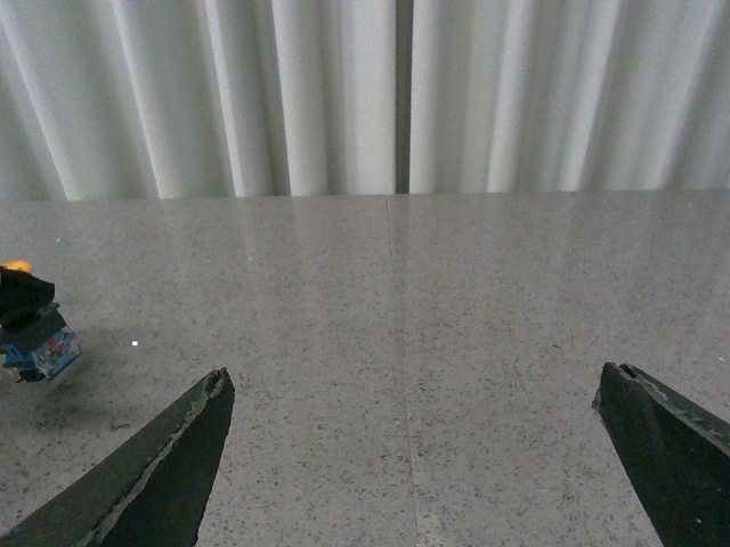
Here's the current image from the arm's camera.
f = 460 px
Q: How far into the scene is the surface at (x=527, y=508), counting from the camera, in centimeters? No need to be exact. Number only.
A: 24
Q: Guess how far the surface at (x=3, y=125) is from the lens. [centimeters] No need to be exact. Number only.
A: 65
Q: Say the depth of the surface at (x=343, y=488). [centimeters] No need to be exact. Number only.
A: 26
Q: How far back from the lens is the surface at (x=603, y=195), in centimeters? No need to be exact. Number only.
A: 66
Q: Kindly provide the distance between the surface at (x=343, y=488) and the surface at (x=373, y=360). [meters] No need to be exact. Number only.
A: 0.11
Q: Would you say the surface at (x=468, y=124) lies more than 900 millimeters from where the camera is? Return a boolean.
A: False
